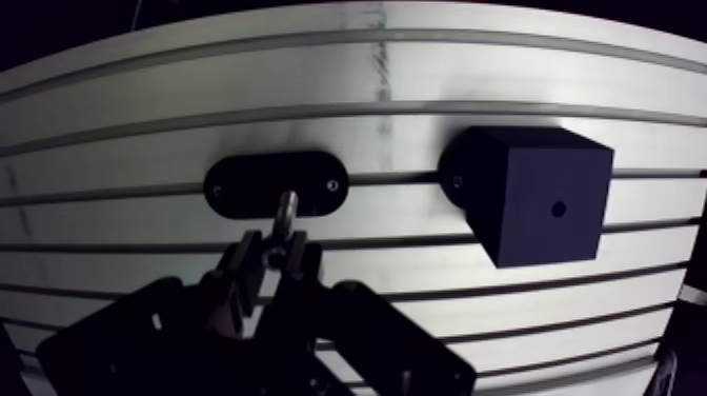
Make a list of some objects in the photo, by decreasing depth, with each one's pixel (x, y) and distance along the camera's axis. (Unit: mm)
1. black oval plate: [251, 186], 273 mm
2. black box with hole: [530, 196], 214 mm

